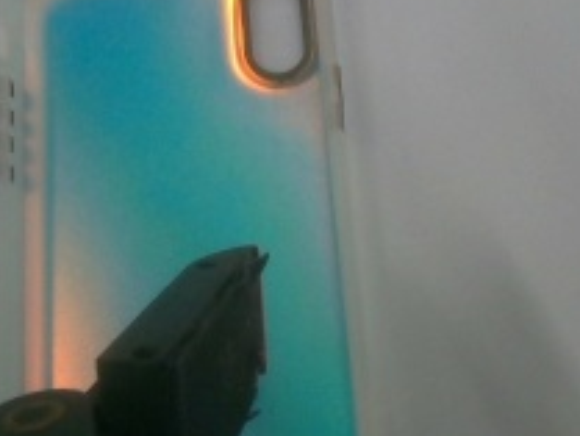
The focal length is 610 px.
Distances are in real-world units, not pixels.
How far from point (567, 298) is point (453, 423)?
0.131ft

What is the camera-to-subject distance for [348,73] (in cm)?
15.2

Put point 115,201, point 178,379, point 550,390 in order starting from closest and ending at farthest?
point 178,379 < point 550,390 < point 115,201

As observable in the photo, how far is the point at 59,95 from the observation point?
0.158 meters

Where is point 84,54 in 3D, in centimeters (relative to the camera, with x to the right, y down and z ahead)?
(-4.9, -4.0, 16.0)

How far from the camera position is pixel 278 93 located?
6.02 inches

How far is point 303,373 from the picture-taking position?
0.136 m

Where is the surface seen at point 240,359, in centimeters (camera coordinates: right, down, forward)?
(-0.7, 2.1, 8.9)

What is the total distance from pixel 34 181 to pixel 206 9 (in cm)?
5.9

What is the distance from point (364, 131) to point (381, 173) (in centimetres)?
1.1

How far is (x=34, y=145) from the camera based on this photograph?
6.17 inches

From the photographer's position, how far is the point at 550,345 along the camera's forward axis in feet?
0.431

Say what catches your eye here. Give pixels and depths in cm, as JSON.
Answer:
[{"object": "case", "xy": [176, 162], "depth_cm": 15.1}]

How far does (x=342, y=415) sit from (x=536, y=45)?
0.104 m

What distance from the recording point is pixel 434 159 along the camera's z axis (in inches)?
5.70

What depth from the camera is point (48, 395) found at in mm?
72

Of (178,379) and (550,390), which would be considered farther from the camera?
(550,390)

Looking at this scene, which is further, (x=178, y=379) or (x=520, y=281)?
(x=520, y=281)
